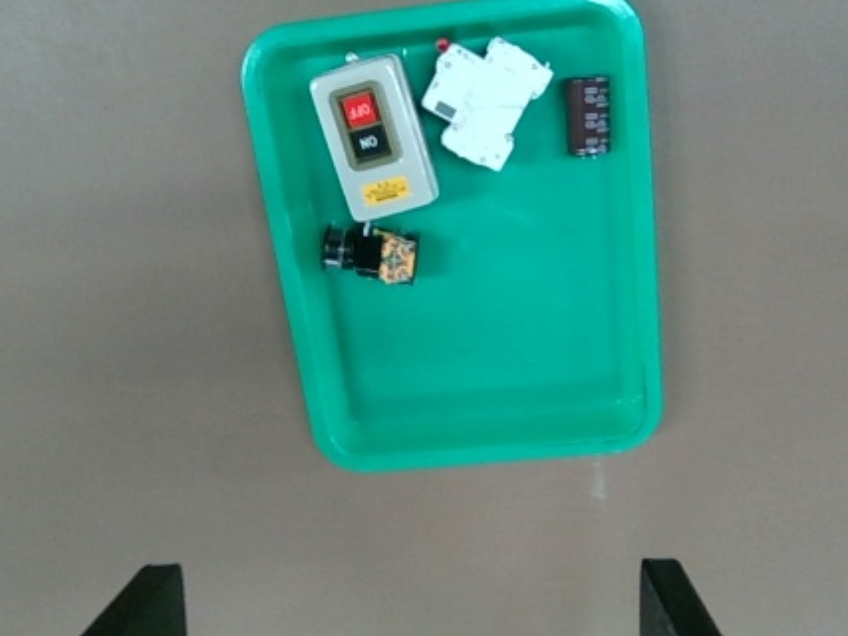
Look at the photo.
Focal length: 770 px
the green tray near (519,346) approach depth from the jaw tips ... 42.6 cm.
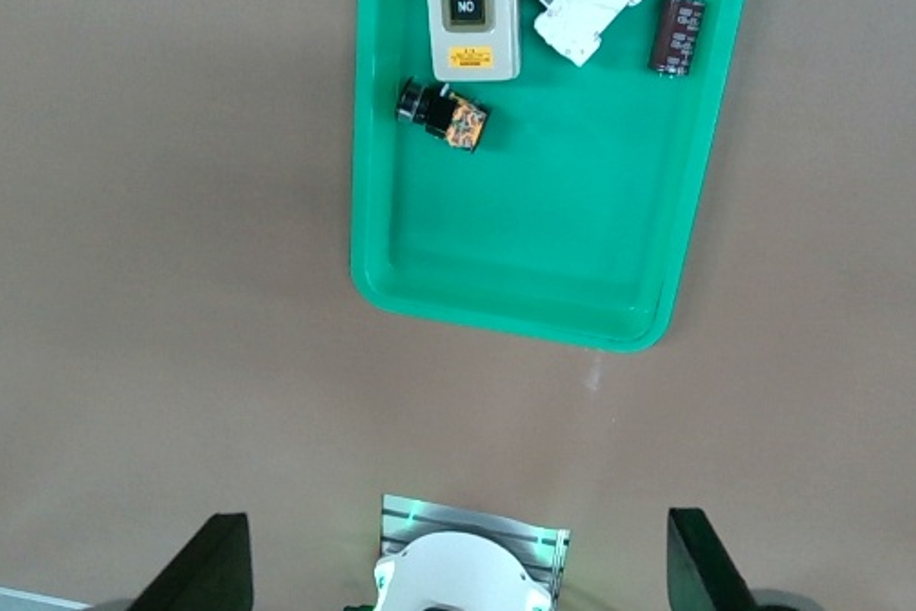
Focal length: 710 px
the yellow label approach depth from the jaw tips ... 34.1 cm.
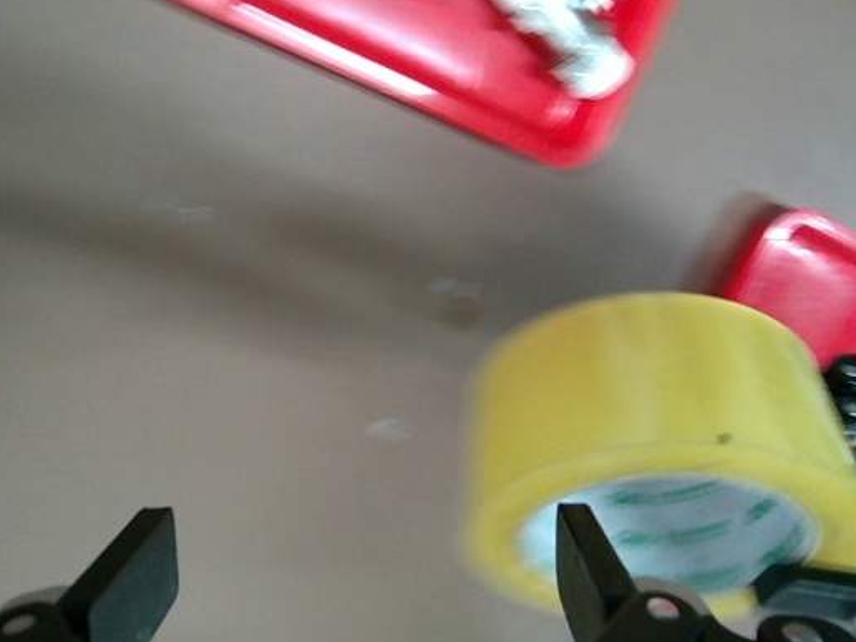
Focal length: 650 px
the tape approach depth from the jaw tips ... 8.9 cm.
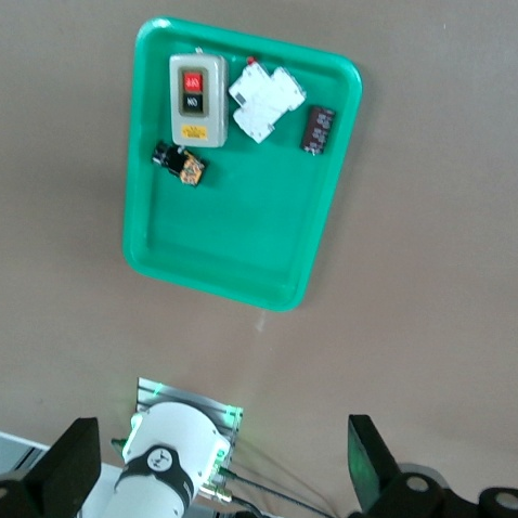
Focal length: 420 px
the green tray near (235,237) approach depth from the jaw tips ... 43.3 cm.
